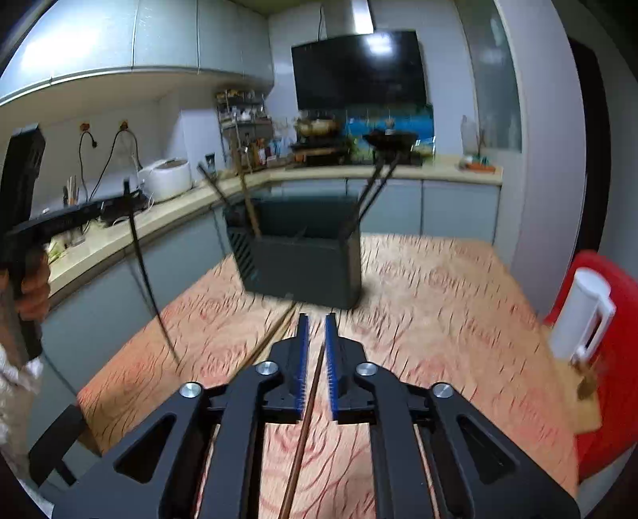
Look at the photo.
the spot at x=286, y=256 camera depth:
35.6 cm.
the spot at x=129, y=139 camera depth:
99.2 cm.
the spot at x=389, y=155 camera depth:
125.8 cm.
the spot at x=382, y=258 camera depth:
50.4 cm.
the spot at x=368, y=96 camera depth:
124.5 cm.
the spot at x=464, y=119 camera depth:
112.7 cm.
